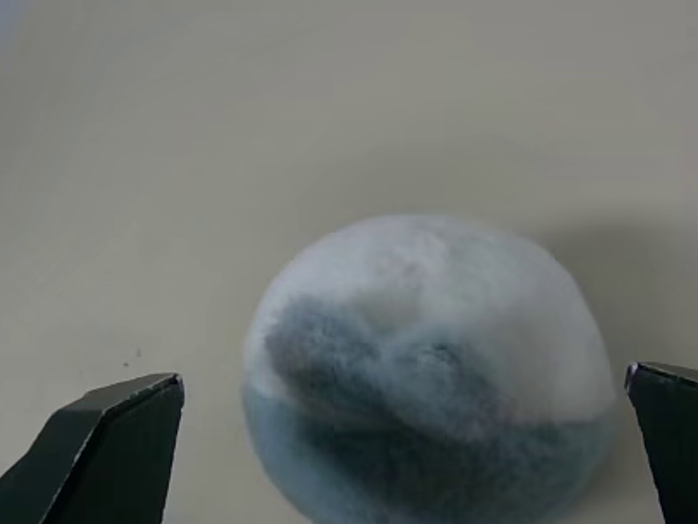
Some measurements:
pixel 521,509 depth: 10.5 centimeters
pixel 400,445 depth from viewpoint: 10.4 centimeters
pixel 595,450 z distance from camera: 11.3 centimeters
the little grey-blue plush ball at 423,385 / pixel 409,240 distance: 2.6 centimeters
pixel 398,261 to pixel 579,373 dist: 3.4 centimeters
depth at the little grey-blue plush ball at 423,385: 10.1 centimeters
